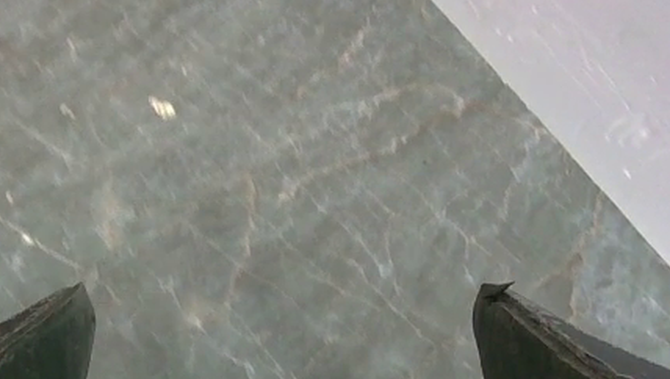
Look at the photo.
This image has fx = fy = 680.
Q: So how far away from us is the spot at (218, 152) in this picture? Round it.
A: 0.25 meters
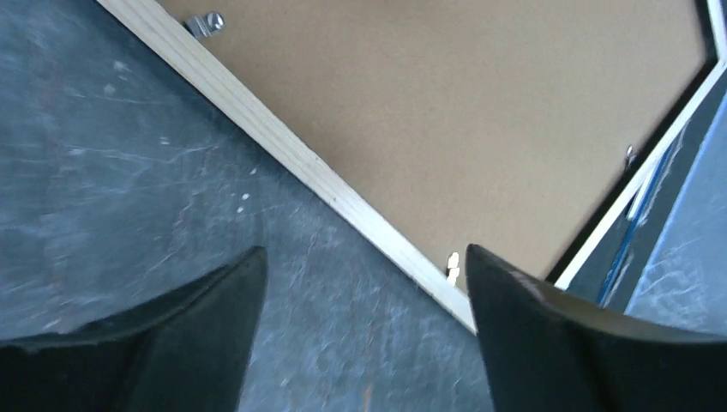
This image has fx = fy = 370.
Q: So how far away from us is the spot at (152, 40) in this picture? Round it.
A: 0.14 meters
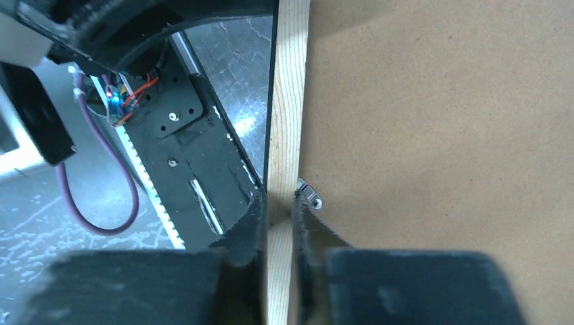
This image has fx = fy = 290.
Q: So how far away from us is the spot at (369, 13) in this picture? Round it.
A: 0.17 meters
